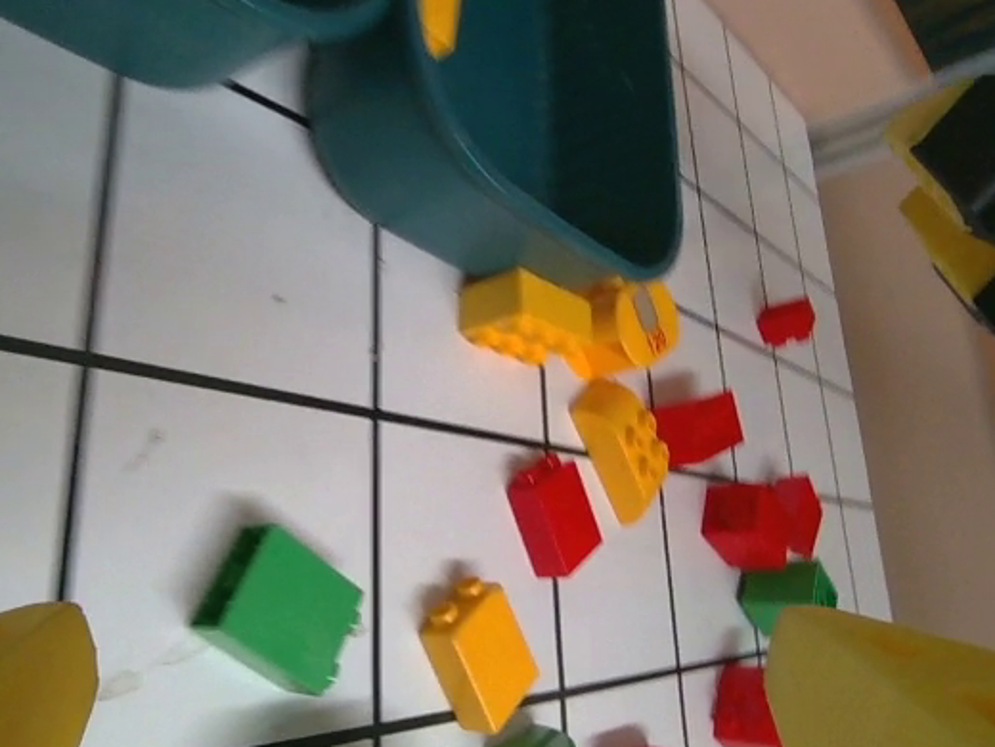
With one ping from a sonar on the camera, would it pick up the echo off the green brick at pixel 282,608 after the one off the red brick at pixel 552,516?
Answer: No
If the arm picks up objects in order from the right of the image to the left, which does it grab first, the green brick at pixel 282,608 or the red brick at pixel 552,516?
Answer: The red brick
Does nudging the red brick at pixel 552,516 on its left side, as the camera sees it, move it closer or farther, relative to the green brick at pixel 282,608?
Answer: Farther
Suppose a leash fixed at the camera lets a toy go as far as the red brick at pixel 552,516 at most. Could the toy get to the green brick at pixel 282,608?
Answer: Yes
